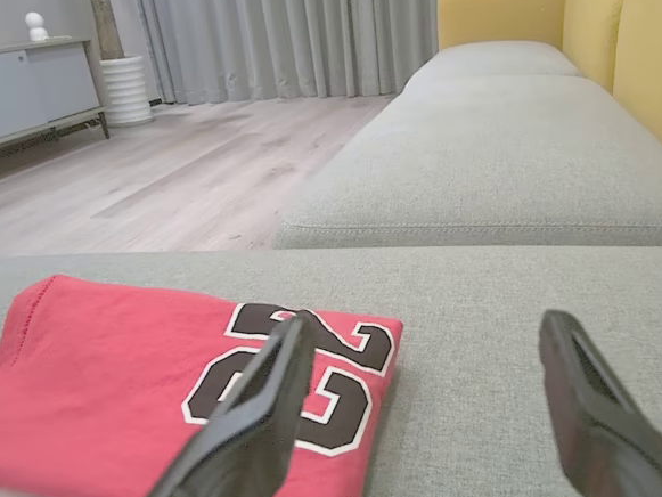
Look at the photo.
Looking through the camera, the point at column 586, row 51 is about 1.70 m away.
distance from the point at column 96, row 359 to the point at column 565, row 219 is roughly 0.47 m
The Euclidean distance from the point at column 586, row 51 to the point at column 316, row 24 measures 2.29 m.
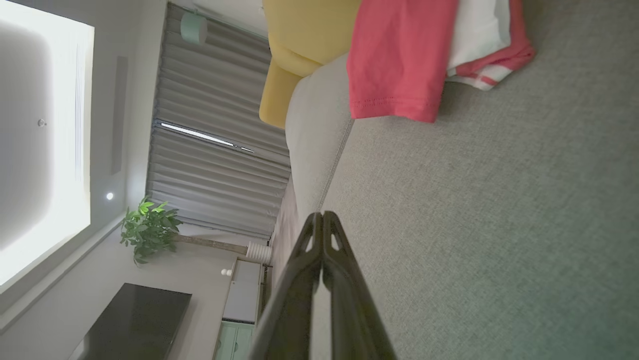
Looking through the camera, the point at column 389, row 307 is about 0.19 m away.
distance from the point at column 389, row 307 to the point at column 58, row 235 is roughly 3.69 m
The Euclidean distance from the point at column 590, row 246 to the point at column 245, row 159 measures 3.85 m.
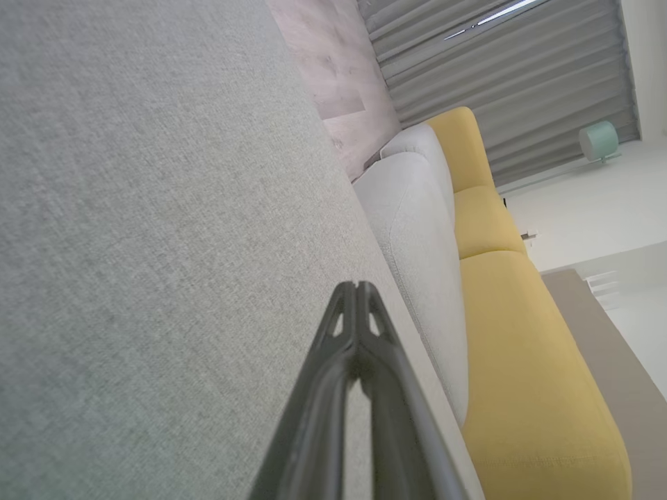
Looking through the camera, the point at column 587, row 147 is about 2.66 m away.
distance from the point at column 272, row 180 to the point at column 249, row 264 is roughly 0.07 m
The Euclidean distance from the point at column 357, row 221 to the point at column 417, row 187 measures 0.72 m.
